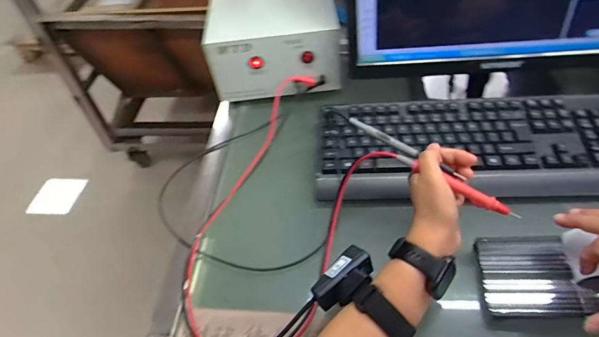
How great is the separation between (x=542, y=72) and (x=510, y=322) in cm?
42.6

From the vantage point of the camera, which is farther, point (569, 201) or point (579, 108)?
point (579, 108)

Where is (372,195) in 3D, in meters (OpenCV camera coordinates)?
(0.097, 0.036, 0.532)

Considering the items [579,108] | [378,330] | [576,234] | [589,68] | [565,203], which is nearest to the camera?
[378,330]

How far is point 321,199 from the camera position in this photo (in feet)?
1.80

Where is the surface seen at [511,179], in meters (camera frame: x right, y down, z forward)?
(0.277, 0.014, 0.513)

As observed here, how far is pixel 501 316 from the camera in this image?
0.40 m

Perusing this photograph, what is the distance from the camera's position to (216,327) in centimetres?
45.2

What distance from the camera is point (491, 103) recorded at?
0.58m

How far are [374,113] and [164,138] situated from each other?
3.878 ft

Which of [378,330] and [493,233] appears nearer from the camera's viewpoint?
[378,330]

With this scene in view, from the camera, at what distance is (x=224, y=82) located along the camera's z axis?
65.7cm

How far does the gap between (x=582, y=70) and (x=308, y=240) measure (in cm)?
52.2

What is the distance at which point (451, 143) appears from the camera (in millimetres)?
544

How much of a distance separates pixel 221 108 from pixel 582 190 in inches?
22.22

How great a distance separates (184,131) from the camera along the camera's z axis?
5.119ft

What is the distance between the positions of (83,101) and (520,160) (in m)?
1.35

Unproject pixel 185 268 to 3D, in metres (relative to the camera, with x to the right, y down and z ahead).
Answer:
(-0.142, 0.125, 0.508)

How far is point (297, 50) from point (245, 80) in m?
0.10

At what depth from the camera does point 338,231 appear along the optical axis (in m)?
0.50

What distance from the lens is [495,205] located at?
41.3 cm

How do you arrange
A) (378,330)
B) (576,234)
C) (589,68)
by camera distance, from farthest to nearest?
(589,68)
(576,234)
(378,330)
